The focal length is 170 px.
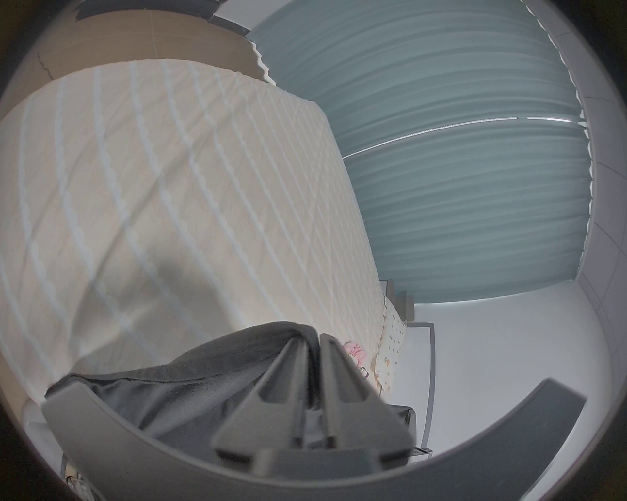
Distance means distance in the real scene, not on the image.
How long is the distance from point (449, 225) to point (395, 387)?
55.62 inches

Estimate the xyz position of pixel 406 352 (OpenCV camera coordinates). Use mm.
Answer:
(851, 926, 1268)

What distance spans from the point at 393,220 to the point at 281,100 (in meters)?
1.258

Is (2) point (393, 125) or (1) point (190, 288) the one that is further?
(2) point (393, 125)

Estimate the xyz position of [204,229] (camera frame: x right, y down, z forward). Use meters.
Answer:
(-0.190, -0.037, 0.266)

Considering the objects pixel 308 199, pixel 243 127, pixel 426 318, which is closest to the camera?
pixel 243 127

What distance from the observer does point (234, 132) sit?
0.334m

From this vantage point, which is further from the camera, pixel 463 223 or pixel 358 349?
pixel 463 223

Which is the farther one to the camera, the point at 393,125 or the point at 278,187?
the point at 393,125

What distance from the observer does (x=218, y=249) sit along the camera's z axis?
0.940 ft

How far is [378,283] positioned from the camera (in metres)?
1.292

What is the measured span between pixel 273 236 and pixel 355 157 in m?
1.205

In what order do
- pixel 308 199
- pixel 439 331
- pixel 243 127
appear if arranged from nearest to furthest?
pixel 243 127
pixel 308 199
pixel 439 331

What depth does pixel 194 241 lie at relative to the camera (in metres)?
0.249

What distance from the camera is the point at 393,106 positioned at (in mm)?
929

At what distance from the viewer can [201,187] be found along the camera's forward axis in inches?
10.46

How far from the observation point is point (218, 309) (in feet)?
0.878

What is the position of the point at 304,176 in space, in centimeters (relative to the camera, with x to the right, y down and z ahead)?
(-2.9, -26.4, 57.5)

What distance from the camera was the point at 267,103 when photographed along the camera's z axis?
44.2 cm

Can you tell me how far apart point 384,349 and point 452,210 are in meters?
1.213

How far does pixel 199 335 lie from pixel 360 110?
61.39 inches

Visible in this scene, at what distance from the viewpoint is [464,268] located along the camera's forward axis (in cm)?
129.6

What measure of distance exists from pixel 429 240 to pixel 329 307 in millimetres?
1275
